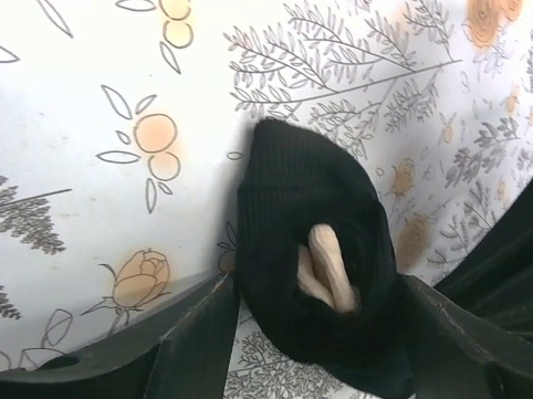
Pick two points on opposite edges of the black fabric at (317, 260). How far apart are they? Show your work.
True size ≈ 5.9 cm
Edge pixels: (236, 271), (393, 251)
Size in the image = √((393 − 236)² + (271 − 251)²) = 158 px
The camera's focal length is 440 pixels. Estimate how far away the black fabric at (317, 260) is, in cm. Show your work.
Depth = focal length × true size ÷ size in the image = 440 × 5.9 ÷ 158 = 16.4 cm
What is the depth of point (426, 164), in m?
0.236
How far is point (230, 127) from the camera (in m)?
0.143
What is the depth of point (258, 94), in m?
0.148
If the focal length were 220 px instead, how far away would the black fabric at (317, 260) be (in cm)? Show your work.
Depth = focal length × true size ÷ size in the image = 220 × 5.9 ÷ 158 = 8.2 cm
